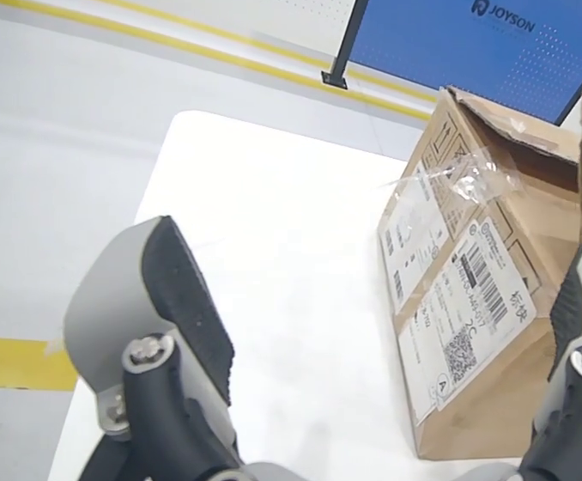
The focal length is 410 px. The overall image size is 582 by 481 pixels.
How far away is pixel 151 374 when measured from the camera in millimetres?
80

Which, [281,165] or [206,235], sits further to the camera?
[281,165]

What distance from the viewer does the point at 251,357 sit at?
29.5cm

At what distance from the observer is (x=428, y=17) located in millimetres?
1940

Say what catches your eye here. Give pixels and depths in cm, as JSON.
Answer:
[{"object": "box", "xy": [472, 292], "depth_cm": 23.5}]

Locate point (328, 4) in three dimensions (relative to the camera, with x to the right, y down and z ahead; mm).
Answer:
(172, -1150, 1955)

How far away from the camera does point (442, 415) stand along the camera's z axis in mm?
243

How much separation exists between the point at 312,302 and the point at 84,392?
16.3 centimetres

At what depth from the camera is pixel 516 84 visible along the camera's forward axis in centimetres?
214.4

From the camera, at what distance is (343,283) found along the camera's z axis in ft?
1.200

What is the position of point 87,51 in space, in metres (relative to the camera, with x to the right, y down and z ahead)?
(-0.786, -0.738, 1.732)

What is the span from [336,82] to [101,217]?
1438 mm

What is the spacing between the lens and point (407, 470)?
26.1 centimetres

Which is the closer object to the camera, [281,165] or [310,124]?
[281,165]

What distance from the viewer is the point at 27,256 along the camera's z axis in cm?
102.6

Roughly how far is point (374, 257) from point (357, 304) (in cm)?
6.6

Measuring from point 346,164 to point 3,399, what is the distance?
0.744 metres
